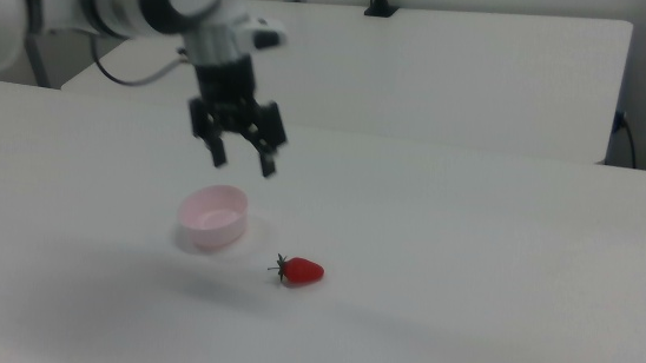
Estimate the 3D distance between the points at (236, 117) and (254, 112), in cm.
2.6
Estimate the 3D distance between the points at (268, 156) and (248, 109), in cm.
6.7
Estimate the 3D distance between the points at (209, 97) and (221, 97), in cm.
1.7
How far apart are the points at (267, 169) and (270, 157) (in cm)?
1.8
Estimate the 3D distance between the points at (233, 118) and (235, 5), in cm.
14.5
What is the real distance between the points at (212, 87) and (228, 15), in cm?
9.3
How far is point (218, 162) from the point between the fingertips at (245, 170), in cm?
4.5
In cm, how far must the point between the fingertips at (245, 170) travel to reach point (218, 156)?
4.7
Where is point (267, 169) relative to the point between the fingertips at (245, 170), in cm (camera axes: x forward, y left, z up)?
-4.2, -3.0, 0.2
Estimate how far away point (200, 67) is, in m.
0.897
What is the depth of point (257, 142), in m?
0.917
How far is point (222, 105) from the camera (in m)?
0.932
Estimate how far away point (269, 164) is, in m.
0.929
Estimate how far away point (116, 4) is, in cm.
77.6
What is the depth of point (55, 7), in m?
0.794
